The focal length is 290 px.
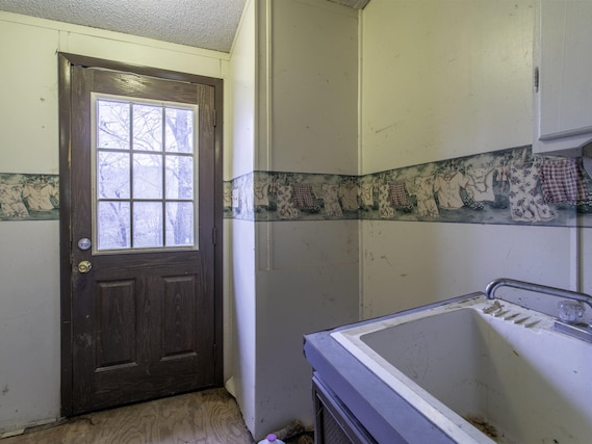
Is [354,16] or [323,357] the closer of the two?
[323,357]

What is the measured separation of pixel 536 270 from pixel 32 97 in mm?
2542

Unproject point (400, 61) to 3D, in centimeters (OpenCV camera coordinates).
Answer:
(51, -79, 144)

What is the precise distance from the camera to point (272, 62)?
61.0 inches

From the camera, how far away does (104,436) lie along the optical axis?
1582mm

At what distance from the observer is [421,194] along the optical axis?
133 cm

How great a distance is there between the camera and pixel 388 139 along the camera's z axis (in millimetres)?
1520

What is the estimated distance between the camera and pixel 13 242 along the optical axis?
1.64 m

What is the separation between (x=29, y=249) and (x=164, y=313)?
2.76 feet

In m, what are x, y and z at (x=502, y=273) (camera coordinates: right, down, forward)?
(0.72, 0.18, 1.03)

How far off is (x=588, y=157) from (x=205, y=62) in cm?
208

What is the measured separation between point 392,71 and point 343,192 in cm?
67

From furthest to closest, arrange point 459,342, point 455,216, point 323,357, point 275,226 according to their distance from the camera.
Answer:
point 275,226
point 455,216
point 459,342
point 323,357

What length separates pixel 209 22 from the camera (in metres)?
1.74

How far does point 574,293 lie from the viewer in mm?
708

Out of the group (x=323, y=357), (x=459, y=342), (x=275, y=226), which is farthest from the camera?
(x=275, y=226)

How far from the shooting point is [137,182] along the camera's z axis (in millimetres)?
1846

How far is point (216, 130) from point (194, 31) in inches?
23.5

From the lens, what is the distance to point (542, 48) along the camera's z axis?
725 millimetres

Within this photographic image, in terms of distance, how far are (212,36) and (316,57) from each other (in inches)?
29.3

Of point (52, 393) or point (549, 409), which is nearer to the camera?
point (549, 409)

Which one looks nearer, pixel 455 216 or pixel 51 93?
pixel 455 216

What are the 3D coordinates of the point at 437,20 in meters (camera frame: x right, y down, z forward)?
(0.60, -0.85, 1.25)
